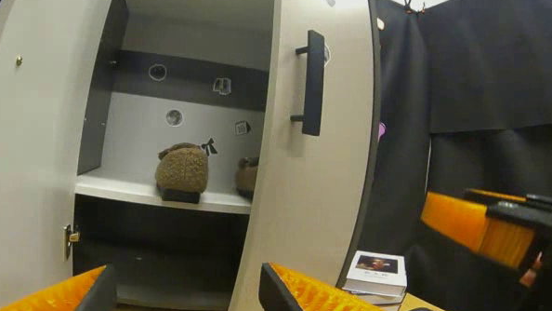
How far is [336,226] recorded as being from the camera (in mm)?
455

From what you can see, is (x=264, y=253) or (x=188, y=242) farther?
(x=188, y=242)

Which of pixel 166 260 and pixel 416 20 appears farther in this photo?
pixel 416 20

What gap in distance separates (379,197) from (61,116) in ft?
3.600

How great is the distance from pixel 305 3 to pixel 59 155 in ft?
1.359

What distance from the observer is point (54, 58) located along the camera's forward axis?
0.222 metres

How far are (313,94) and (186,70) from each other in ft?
1.386

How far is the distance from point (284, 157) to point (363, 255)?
0.517 metres

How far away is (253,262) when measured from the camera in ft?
1.140

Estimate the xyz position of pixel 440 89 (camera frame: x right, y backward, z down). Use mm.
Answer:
(724, -1104, -290)

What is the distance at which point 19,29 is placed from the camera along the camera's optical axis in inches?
5.48

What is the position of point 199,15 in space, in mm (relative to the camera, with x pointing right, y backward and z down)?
(-167, -624, -383)

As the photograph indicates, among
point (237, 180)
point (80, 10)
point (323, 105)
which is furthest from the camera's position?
point (237, 180)

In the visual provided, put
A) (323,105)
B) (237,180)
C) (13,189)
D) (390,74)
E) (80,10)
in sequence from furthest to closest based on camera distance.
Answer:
(390,74) → (237,180) → (323,105) → (80,10) → (13,189)

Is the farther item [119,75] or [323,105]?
[119,75]

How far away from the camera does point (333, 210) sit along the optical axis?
444mm

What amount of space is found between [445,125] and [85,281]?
4.191ft

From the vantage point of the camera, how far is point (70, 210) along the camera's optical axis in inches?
13.84

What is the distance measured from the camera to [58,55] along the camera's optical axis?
23.0cm

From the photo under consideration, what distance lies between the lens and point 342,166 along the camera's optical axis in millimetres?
450

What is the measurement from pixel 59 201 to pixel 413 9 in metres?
1.535

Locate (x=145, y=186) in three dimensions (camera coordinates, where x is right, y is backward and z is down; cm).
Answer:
(-21.9, -46.6, 6.3)

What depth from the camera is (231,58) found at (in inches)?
27.54
